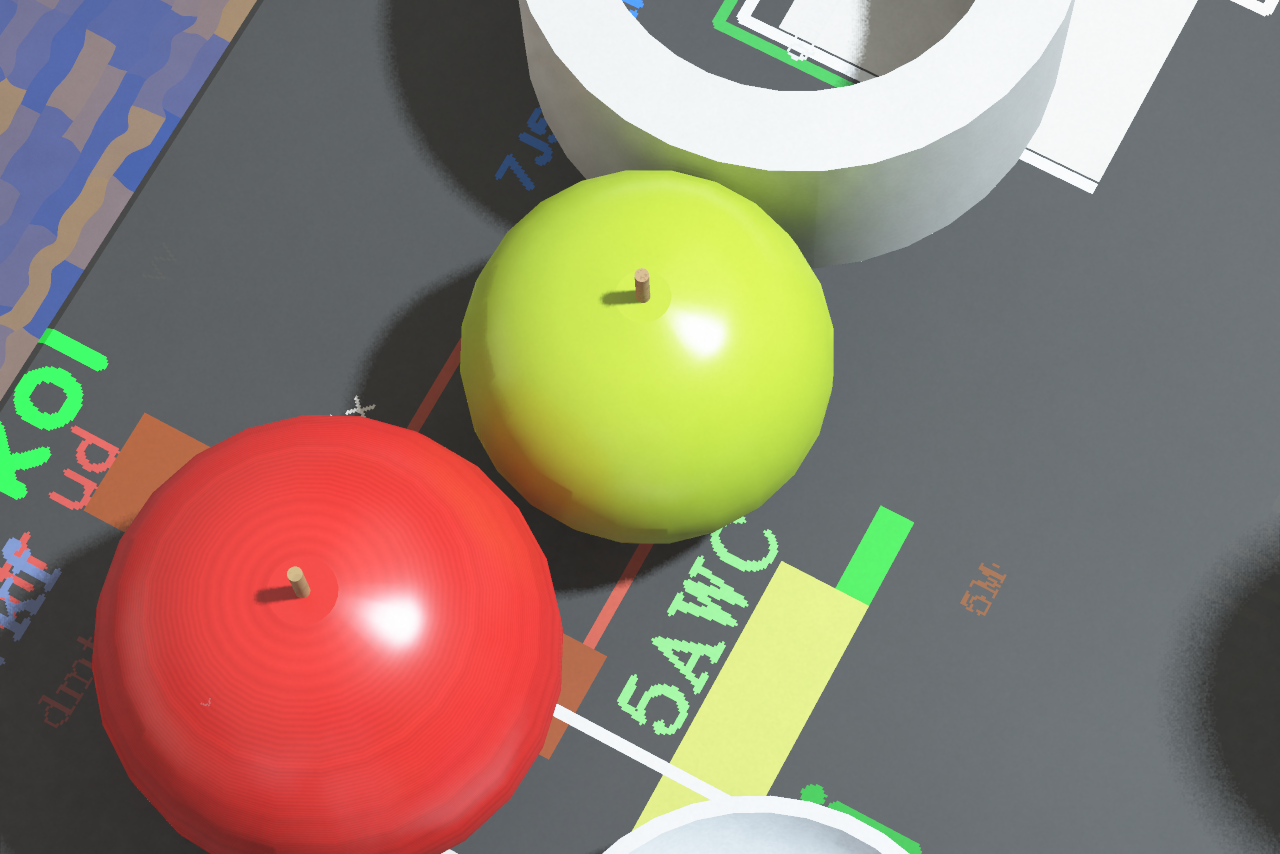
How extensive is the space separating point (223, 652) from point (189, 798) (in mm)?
28

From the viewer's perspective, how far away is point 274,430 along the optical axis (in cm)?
55.0

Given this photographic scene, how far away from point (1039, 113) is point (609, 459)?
4.89 inches

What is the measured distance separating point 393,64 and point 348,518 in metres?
0.14

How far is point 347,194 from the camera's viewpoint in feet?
2.06

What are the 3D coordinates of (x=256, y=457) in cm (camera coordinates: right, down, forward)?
(-6.5, 0.5, 54.1)

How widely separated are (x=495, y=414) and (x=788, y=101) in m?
0.08

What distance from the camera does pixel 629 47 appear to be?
0.58m

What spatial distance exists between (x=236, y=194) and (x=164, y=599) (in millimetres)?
123

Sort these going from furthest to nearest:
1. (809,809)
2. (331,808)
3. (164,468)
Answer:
(164,468) > (809,809) > (331,808)

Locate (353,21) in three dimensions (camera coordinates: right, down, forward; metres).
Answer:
(-0.057, -0.081, 0.641)

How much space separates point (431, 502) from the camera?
537 millimetres

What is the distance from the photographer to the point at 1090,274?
62.0 cm

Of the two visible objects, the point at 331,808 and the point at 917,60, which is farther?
the point at 917,60

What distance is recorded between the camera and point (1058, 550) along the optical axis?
0.60 m

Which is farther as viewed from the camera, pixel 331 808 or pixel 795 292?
pixel 795 292

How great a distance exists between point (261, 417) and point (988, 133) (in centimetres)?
14.8

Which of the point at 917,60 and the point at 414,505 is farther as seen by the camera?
the point at 917,60

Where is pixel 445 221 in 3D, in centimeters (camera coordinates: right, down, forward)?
(-3.8, -4.0, 62.7)

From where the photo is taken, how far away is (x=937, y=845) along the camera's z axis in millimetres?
585

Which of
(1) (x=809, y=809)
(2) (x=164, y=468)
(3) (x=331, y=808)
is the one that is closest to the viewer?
(3) (x=331, y=808)

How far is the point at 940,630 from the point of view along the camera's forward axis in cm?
59.8

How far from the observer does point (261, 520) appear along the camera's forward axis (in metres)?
0.53
